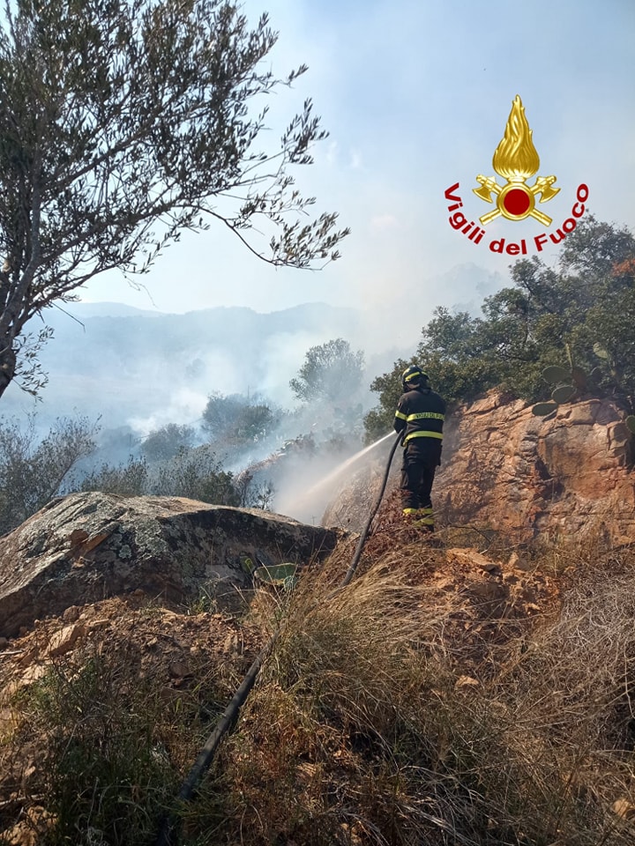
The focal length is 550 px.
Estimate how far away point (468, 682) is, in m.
3.395
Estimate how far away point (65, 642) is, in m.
3.443
